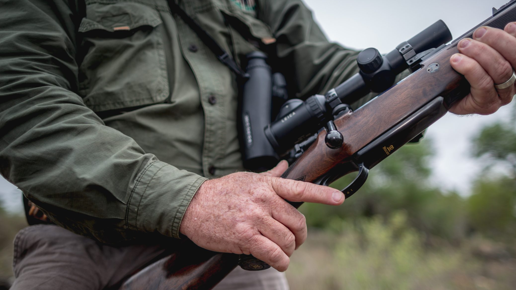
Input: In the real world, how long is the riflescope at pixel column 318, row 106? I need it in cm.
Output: Looks like 32.2 cm.
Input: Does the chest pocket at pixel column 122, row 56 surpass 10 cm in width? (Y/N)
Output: Y
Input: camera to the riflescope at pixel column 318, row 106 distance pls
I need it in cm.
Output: The camera is 45.4 cm from the riflescope at pixel column 318, row 106.
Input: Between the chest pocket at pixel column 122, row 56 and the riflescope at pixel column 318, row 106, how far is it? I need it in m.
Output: Approximately 0.263 m.
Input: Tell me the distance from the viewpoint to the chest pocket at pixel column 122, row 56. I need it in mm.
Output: Roughly 440 mm from the viewpoint.
